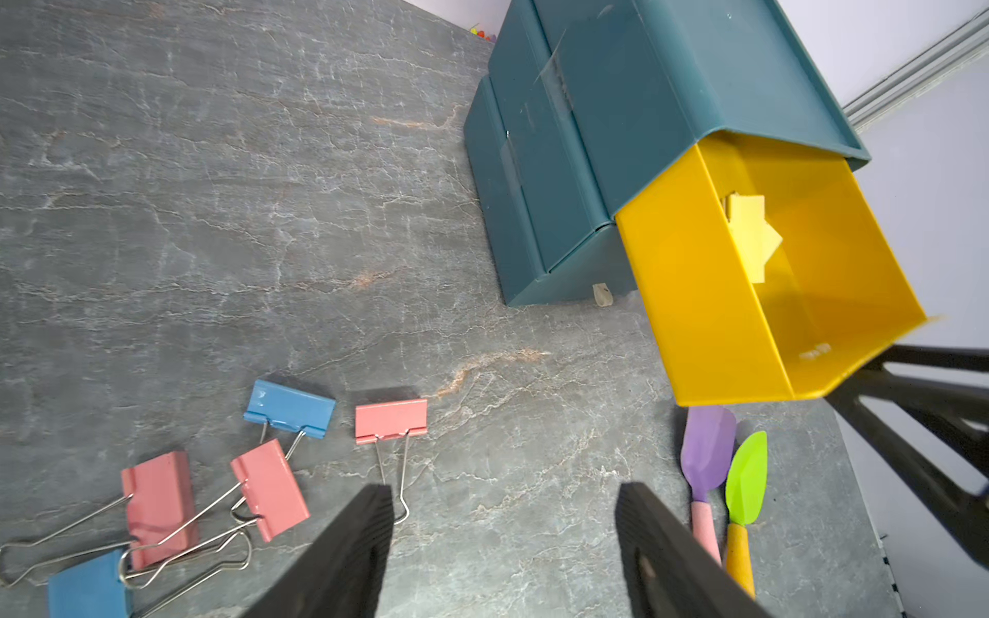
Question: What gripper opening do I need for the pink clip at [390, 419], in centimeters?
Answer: 2.7 cm.

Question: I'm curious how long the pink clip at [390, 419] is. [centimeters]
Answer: 5.1 cm.

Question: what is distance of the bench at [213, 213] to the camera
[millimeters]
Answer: 266 mm.

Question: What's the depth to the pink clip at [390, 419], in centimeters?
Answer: 25.6 cm.

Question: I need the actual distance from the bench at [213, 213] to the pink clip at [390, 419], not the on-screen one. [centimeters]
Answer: 20.2 cm.

